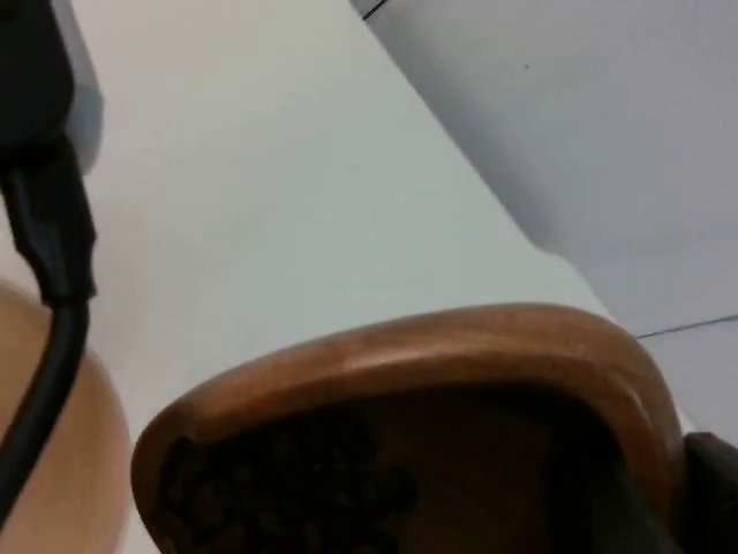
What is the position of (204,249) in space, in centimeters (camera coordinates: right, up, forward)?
(-10.2, 3.0, 44.0)

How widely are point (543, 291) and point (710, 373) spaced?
194 mm

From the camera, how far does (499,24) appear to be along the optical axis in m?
0.55

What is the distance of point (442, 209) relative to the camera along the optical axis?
1.915ft

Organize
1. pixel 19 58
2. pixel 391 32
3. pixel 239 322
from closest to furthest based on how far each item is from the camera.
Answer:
1. pixel 19 58
2. pixel 239 322
3. pixel 391 32

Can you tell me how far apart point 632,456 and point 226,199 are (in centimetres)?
38.9

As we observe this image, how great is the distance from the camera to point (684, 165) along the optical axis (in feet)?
1.80

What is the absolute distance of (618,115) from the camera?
54.7cm

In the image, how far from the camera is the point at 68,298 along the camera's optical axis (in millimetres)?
106

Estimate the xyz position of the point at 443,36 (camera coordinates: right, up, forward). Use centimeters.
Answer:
(6.2, 21.3, 57.9)

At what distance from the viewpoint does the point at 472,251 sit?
1.949 feet

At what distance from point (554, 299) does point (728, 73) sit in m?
0.24

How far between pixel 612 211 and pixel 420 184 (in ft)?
0.57

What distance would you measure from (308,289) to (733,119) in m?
0.33

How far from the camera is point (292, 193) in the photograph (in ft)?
1.61

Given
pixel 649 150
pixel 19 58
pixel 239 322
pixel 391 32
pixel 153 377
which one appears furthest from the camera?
pixel 391 32

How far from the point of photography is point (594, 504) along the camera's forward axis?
9.3 cm

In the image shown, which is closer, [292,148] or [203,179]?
[203,179]

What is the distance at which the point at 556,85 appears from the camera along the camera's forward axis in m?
0.56

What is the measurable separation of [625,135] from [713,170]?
2.73 inches

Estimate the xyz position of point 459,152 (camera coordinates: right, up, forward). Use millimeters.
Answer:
(80, 126, 615)

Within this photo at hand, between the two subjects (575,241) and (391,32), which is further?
(575,241)

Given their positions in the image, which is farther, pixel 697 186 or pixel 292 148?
pixel 697 186
